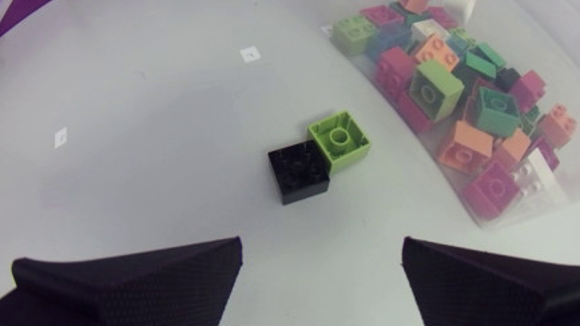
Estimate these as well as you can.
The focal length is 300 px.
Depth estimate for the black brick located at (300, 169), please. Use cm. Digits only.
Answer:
19.2
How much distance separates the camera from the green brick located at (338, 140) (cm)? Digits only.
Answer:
20.8
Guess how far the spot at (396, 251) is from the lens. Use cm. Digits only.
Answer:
18.5
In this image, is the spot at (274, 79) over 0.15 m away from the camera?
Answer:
yes
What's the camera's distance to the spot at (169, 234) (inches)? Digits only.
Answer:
7.5
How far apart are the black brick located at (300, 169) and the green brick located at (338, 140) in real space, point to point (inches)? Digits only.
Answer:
1.5
